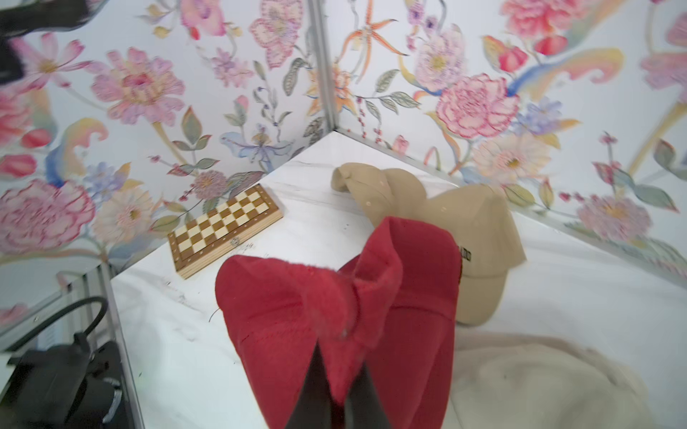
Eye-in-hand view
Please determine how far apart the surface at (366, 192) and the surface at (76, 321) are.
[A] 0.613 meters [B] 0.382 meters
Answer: A
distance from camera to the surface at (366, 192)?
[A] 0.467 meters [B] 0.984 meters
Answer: A
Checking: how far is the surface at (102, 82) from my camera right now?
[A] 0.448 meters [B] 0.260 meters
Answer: A
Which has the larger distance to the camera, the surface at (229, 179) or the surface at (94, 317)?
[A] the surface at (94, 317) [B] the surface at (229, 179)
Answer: B
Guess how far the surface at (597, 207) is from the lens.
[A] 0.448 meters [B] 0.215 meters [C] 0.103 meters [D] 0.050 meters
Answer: A
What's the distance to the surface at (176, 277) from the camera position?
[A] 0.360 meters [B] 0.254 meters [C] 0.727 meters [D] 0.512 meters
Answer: D
